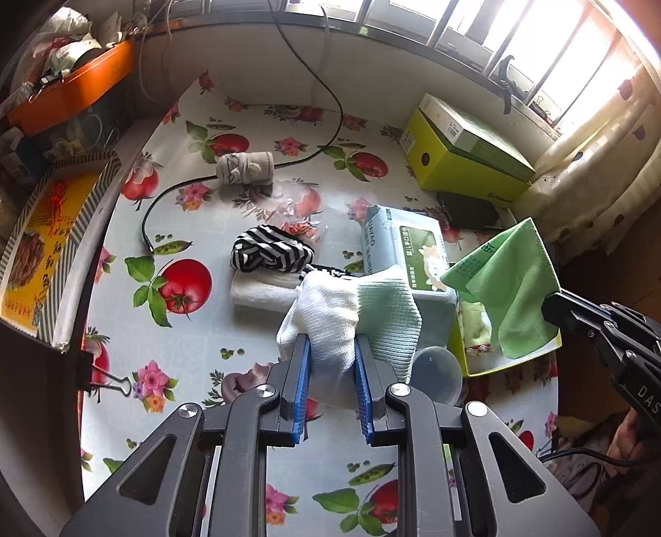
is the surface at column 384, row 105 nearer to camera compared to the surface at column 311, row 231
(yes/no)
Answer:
no
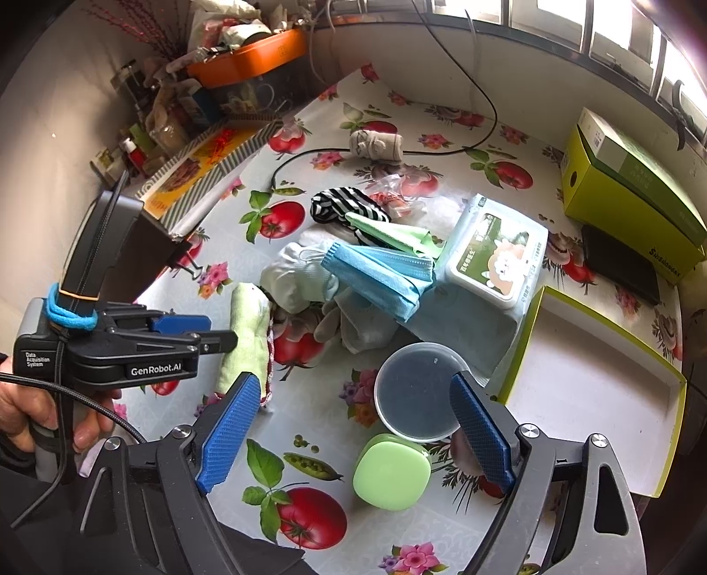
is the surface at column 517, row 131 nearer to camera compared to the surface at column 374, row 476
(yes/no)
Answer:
no
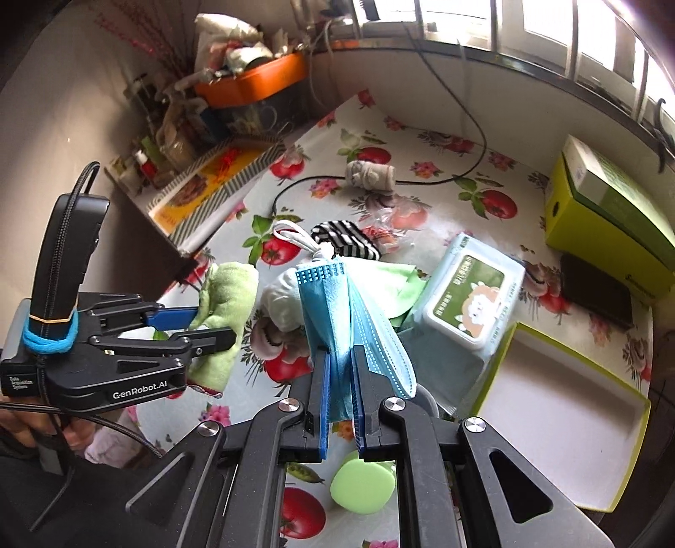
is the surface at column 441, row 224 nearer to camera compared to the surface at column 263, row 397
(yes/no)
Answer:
no
